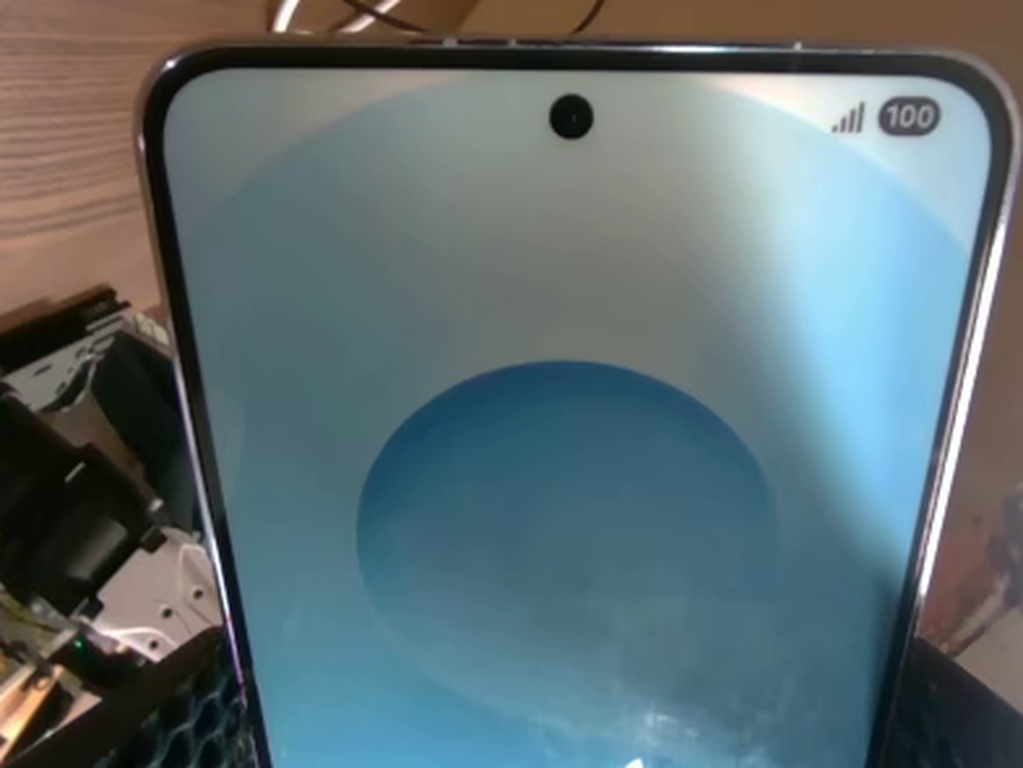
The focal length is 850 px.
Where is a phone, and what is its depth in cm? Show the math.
Location: (576, 277)
Opposite edges: (193, 441), (956, 441)
Span in pixels = 956 - 193 = 763 px
True span ≈ 7.2 cm
Distance = focal length * true span / span in pixels = 850 * 7.2 / 763 = 8.0 cm
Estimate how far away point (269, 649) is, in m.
0.087
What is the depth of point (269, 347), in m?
0.076
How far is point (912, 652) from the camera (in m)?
0.087
